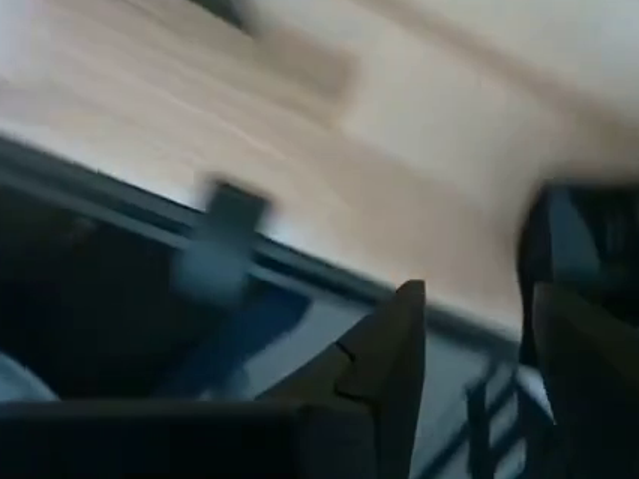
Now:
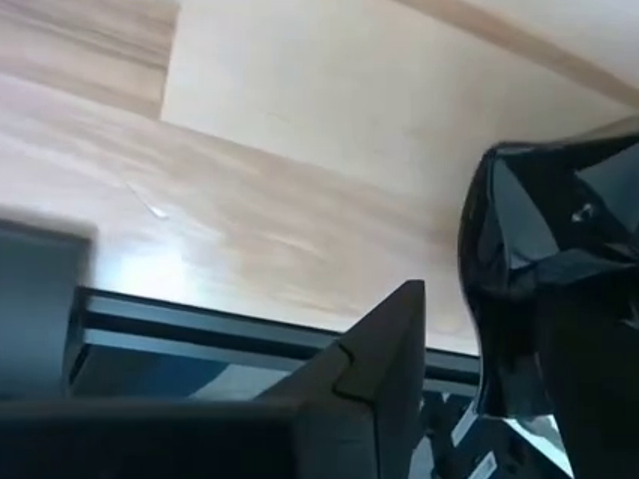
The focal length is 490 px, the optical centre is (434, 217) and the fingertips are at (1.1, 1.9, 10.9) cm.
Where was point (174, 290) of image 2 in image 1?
[310, 242]
